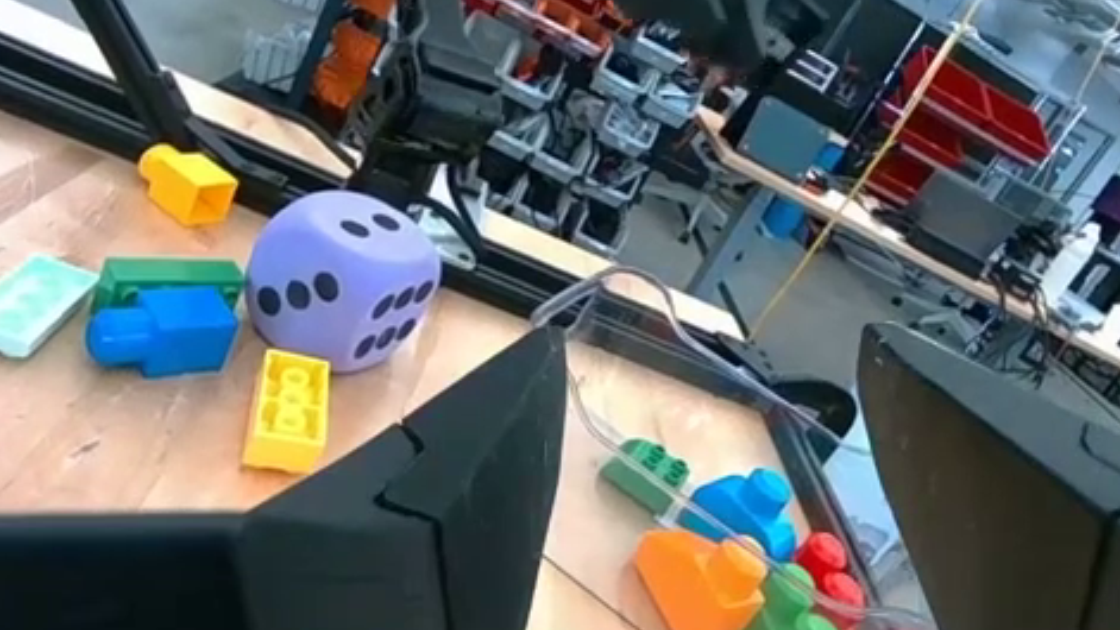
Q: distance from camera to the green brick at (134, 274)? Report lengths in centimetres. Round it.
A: 38 cm
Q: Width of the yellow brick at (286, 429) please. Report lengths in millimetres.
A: 35 mm
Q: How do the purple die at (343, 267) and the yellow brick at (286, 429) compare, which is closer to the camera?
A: the yellow brick
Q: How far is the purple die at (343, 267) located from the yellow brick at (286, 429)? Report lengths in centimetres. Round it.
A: 9 cm
